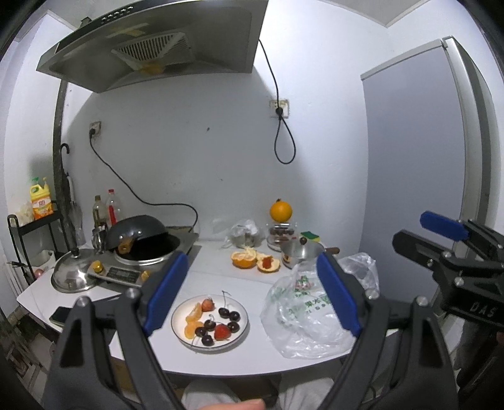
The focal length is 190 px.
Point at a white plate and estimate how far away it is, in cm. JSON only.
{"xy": [179, 322], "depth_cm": 38.1}
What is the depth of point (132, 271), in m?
0.486
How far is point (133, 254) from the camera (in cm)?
55.9
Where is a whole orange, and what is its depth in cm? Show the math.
Position in the image: (280, 211)
Edge pixels: (273, 220), (288, 203)
Span in pixels = sqrt((288 - 273)^2 + (220 - 203)^2) = 23 px
Actual span ≈ 9.1 cm
Depth = focal length * actual span / span in pixels = 190 * 9.1 / 23 = 75.2 cm
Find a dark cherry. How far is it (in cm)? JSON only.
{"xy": [233, 326], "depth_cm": 37.5}
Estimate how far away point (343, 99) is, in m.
0.845
